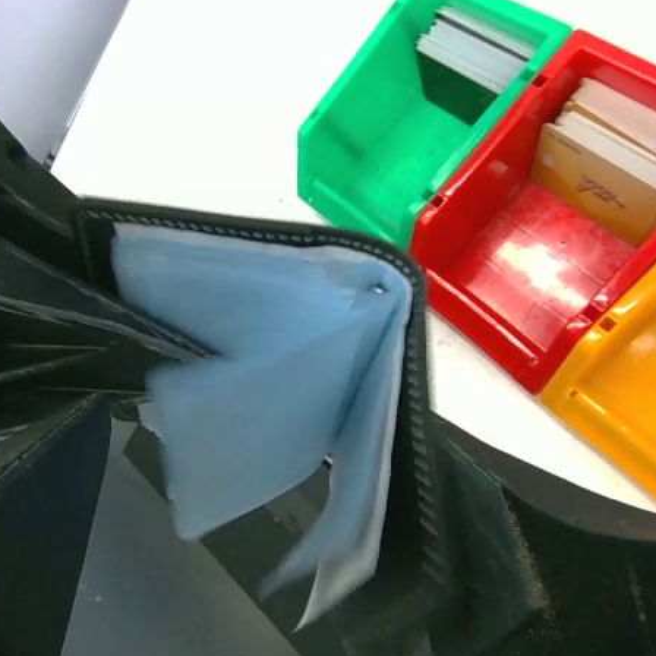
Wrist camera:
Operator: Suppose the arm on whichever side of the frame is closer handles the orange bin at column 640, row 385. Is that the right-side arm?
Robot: yes
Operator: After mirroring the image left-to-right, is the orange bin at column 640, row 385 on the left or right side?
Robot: left
